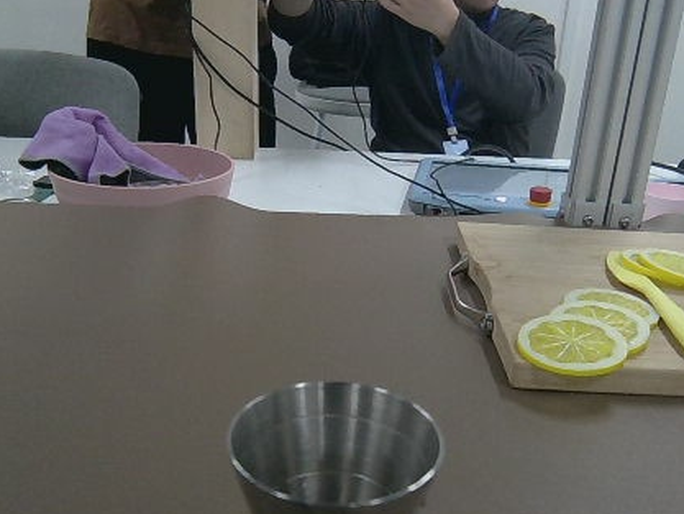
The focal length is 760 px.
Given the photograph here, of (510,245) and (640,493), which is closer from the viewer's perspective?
(640,493)

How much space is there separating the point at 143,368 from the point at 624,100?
439mm

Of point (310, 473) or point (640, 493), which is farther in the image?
point (640, 493)

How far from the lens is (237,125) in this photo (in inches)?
49.33

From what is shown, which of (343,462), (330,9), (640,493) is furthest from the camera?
(330,9)

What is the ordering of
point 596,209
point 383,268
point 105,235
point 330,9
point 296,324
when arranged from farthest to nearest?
1. point 330,9
2. point 596,209
3. point 105,235
4. point 383,268
5. point 296,324

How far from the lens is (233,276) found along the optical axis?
1.791ft

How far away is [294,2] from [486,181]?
0.55m

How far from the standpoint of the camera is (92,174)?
0.78 metres

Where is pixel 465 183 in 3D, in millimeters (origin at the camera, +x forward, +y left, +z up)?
(1088, -175, 104)

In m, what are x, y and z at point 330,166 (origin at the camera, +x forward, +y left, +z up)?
(1.267, 0.019, 0.148)

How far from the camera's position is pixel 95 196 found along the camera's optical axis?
75.0 cm

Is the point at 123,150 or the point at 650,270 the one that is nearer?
the point at 650,270

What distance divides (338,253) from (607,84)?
0.846ft

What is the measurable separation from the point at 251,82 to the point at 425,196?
0.39 m

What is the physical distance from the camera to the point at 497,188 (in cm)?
107.5

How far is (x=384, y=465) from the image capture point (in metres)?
0.18

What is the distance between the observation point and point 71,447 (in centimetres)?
35.2

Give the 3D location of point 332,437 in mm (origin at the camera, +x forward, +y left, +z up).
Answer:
(187, 2, -45)

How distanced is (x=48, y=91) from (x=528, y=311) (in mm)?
1140

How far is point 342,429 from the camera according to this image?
0.612ft

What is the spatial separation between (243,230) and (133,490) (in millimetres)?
336

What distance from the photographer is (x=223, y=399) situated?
395 millimetres
